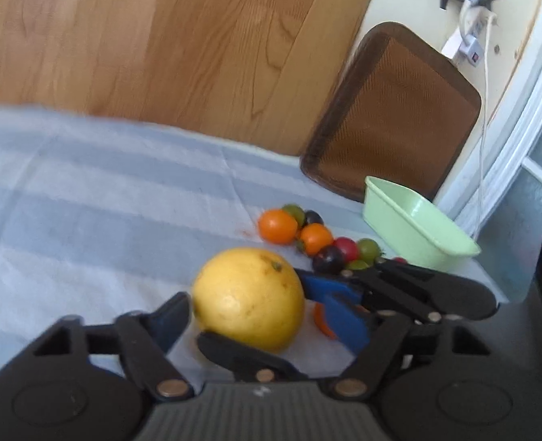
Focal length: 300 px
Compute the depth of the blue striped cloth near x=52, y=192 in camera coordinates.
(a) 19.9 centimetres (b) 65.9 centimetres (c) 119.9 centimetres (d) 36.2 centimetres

a

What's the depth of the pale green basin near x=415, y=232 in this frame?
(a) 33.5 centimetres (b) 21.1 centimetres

a

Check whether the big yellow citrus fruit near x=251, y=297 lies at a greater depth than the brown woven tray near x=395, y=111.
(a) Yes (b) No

b

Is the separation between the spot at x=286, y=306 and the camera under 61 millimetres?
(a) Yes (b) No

b

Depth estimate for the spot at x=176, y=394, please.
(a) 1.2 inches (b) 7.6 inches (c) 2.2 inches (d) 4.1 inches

c

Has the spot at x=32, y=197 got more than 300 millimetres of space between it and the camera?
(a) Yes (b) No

b

